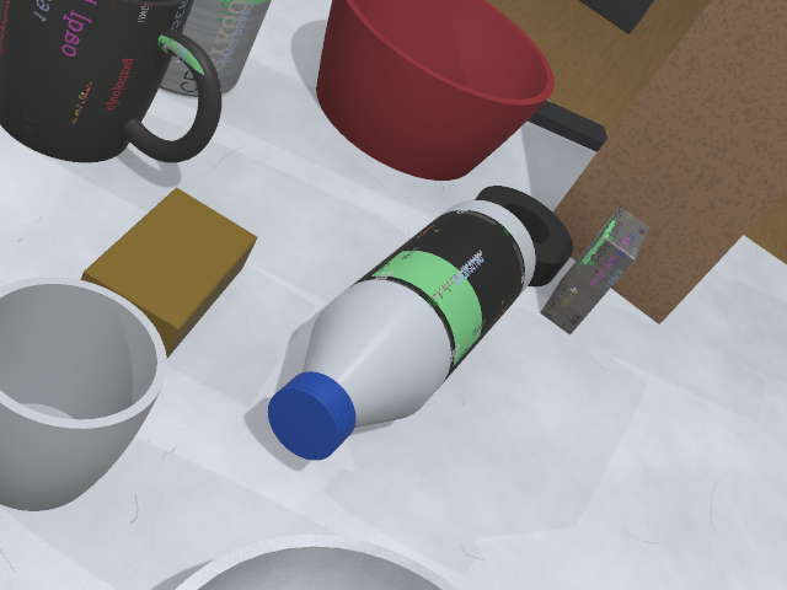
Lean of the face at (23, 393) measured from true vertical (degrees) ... 15
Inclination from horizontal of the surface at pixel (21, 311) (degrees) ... 88
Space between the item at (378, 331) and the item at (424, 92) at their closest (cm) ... 7
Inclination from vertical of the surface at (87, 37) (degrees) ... 1
